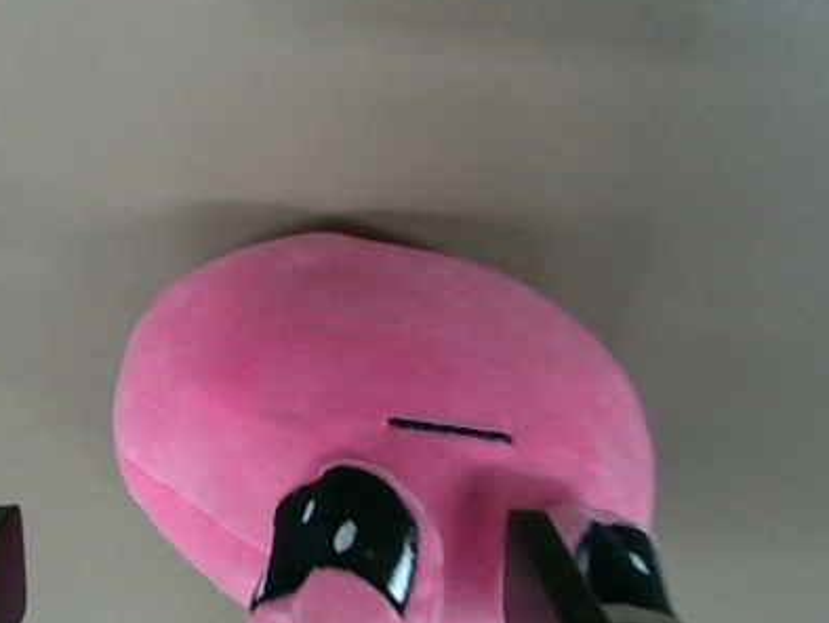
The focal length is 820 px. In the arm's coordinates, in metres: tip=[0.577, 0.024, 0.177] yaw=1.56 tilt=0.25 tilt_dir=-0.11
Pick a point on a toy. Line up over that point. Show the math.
Toy: at (339, 409)
Where the gripper would land: (282, 403)
Offset right in the image ~ 0.016 m
Offset up in the image ~ 0.000 m
Image right, in the arm's axes = (cos(yaw), sin(yaw)) = (cos(1.56), sin(1.56)) = (0.011, 1.000)
Image up, in the arm's axes = (-sin(yaw), cos(yaw)) = (-1.000, 0.011)
Move = offset right * image right + offset up * image up = 0.016 * (0.011, 1.000) + 0.000 * (-1.000, 0.011) = (0.000, 0.016) m
New position = tip + move = (0.577, 0.024) + (0.000, 0.016) = (0.577, 0.040) m
Distance to move = sqrt(0.000**2 + 0.016**2) = 0.016 m
Already lined up (within 0.02 m)? 0.016 < 0.02, so yes
